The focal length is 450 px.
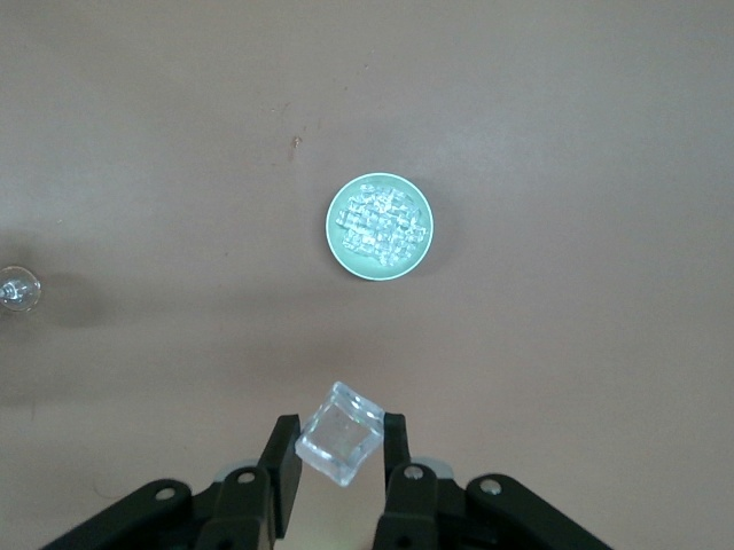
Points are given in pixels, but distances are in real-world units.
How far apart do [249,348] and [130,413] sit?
0.711ft

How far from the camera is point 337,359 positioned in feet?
2.102

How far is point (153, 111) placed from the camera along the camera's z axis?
0.599m

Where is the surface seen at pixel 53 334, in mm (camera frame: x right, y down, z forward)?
(-471, 85, 655)

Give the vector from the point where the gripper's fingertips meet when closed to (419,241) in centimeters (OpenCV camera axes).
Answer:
(7.5, -10.6, 41.4)

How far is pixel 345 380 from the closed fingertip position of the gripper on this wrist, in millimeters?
491

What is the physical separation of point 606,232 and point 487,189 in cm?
17.1

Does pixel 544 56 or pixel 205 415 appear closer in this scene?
pixel 544 56

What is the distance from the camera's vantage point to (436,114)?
0.584 meters

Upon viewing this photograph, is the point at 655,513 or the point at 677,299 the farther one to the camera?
the point at 655,513

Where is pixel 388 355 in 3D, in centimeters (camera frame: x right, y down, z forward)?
(2.7, 11.3, 63.7)

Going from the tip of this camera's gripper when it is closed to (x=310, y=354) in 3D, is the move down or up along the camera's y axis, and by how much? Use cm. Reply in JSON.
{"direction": "down", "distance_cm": 5.3}

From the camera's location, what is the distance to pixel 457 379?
0.638 metres

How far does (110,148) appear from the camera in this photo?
0.609 metres

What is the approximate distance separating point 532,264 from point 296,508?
0.510 m

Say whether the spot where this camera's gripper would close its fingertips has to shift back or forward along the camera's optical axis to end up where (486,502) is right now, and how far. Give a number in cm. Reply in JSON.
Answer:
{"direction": "back", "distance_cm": 6.1}

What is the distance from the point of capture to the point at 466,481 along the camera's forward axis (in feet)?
2.172

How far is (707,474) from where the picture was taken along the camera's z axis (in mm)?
644

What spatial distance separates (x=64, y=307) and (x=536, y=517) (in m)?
0.735

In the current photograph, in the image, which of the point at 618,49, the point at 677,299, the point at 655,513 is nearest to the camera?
the point at 618,49

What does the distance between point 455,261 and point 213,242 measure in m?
0.339

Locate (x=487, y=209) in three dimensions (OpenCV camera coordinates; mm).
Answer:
(160, -92, 599)

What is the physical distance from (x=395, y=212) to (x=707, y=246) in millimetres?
425

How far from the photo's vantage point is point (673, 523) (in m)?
0.658

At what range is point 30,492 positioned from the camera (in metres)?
0.698

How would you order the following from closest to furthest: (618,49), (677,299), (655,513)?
(618,49) < (677,299) < (655,513)

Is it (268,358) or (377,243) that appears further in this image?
(268,358)
